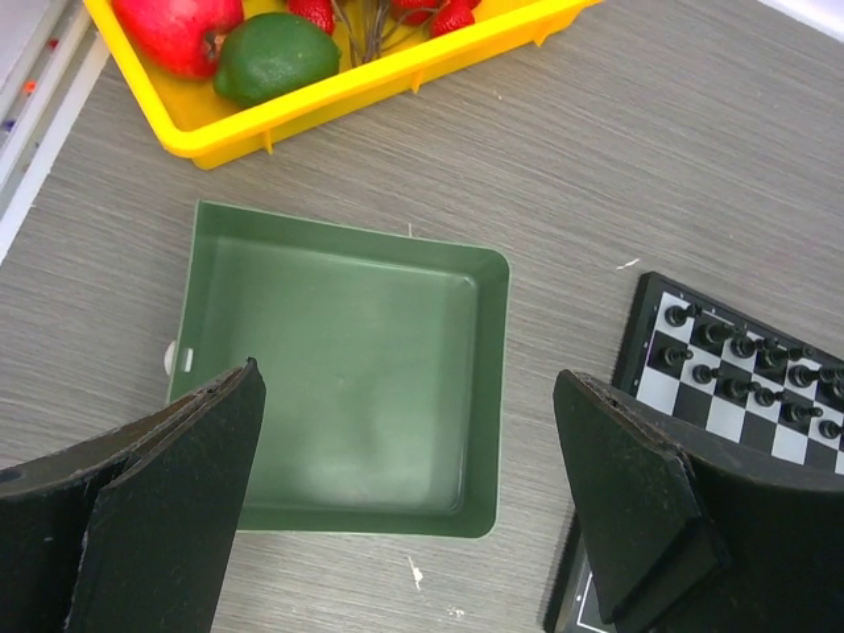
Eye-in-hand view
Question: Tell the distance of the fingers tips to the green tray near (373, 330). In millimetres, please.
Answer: 222 millimetres.

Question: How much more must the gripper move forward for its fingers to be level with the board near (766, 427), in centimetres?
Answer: 11.2 centimetres.

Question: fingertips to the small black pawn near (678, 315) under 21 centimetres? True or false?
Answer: False.

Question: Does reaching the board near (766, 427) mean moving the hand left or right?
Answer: Right.

